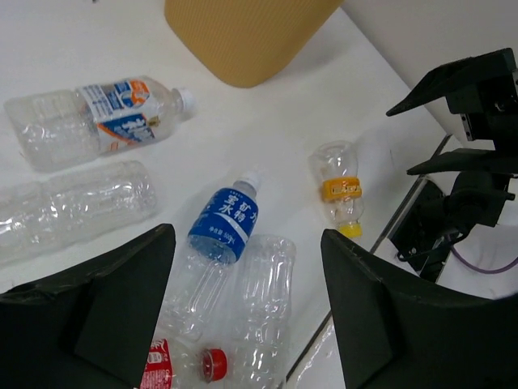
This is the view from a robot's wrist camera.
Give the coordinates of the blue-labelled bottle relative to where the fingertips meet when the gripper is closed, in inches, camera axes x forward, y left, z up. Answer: (7.3, 1.4, -1.0)
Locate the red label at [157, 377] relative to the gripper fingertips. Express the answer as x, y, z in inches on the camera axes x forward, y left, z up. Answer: (4.8, 3.2, -5.5)
